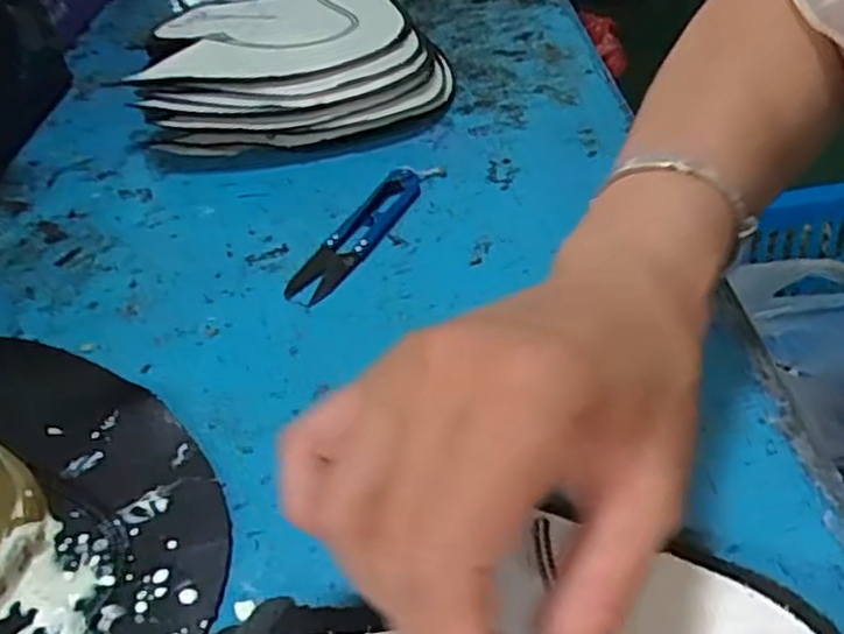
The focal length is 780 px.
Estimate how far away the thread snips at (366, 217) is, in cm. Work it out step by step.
Endpoints: (414, 171), (289, 299)
Real size ≈ 9.0 cm
Size in pixels = √((414 − 289)² + (299 − 171)²) = 179 px
Distance = focal length × real size / size in pixels = 780 × 9.0 / 179 = 39.2 cm
